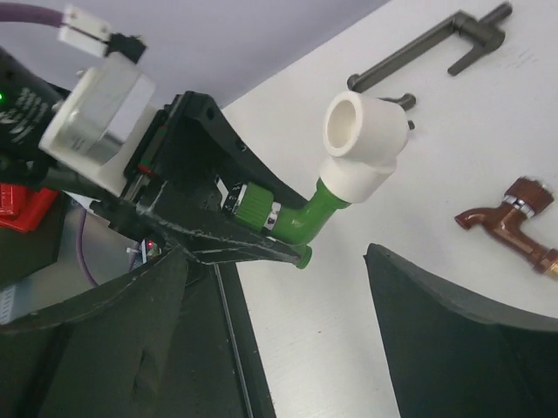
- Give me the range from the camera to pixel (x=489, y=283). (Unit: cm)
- Roughly 34.3 centimeters
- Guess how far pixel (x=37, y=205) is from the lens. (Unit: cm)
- Roughly 70.6 centimeters
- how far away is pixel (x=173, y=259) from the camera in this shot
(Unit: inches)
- Roughly 5.2 inches
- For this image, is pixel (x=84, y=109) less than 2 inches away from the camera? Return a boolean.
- False
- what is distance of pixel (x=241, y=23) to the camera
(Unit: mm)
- Roughly 629 millimeters
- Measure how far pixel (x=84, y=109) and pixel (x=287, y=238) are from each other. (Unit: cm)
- Roughly 15.0 centimeters
